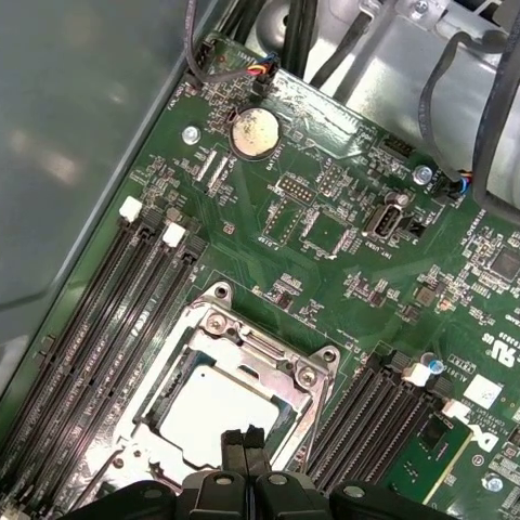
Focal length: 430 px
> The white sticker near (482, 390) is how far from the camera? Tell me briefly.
The distance from the camera to the white sticker near (482, 390) is 18.8 cm.
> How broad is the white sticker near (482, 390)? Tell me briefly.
For the white sticker near (482, 390), the width is 1.3 cm.
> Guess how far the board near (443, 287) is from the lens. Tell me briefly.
The board near (443, 287) lies at roughly 18.5 cm from the camera.
